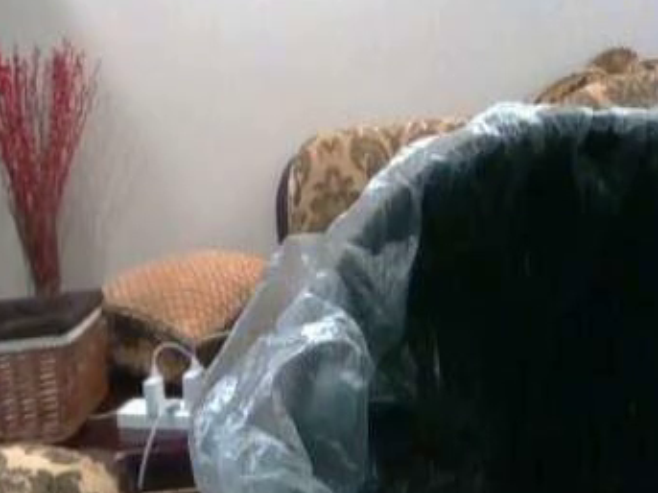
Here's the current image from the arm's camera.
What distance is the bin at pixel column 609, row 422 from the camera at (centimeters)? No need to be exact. 23 cm
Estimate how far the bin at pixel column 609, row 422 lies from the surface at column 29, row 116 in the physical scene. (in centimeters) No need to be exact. 192 cm
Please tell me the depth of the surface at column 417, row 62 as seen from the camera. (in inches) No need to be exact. 80 in
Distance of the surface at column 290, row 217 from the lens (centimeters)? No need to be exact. 181 cm
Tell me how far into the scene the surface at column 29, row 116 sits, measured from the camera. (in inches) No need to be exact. 72 in
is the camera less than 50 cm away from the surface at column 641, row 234 Yes
